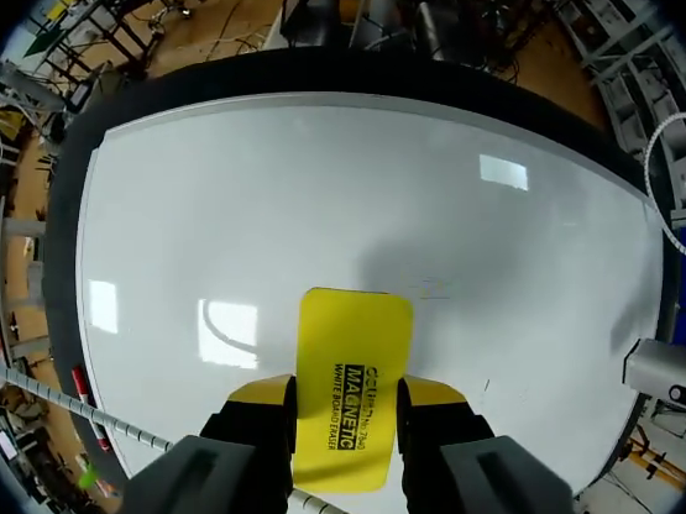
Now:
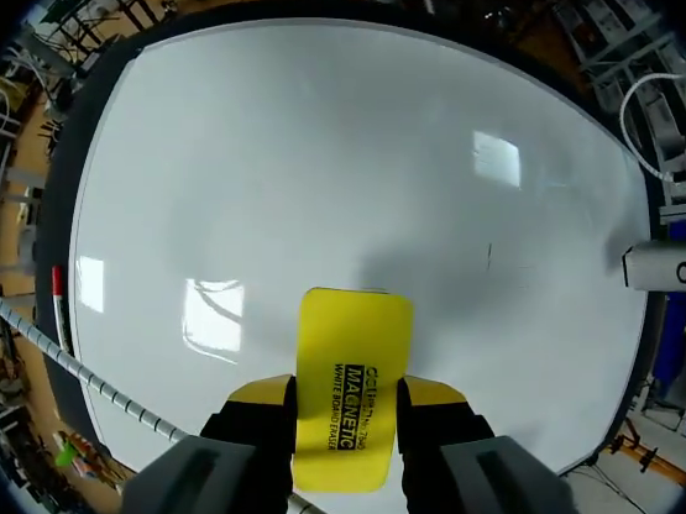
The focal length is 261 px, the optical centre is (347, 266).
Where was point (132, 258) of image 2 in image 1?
[151, 392]
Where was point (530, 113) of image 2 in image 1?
[554, 205]
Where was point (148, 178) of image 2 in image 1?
[144, 321]
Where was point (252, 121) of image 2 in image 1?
[234, 273]
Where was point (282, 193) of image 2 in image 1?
[280, 359]
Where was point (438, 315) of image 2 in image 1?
hidden
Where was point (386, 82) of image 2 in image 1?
[385, 205]
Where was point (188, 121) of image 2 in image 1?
[166, 261]
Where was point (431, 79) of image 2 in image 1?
[442, 189]
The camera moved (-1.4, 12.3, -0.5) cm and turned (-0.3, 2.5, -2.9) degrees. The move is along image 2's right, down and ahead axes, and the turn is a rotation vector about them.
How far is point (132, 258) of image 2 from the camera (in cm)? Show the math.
Match in image 1: (151, 392)
Lens distortion: too large to triangulate
Estimated depth ≈ 18.1 cm
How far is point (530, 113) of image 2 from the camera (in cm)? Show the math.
Match in image 1: (554, 205)
Lens distortion: too large to triangulate
Estimated depth ≈ 20.0 cm
